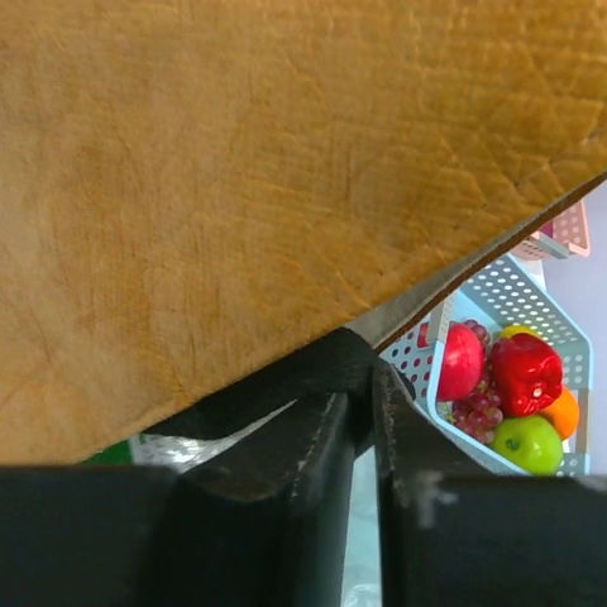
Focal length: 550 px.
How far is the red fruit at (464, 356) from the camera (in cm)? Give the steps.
Physical size ~ 6.7 cm
Edge pixels: (456, 398), (470, 327)
Size in pixels = sqrt((470 - 456)**2 + (398 - 327)**2) = 72 px
Depth = focal length * physical size / size in pixels = 550 * 6.7 / 72 = 51.2 cm
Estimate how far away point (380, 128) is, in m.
0.09
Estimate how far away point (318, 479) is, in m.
0.07
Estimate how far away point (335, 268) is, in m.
0.10
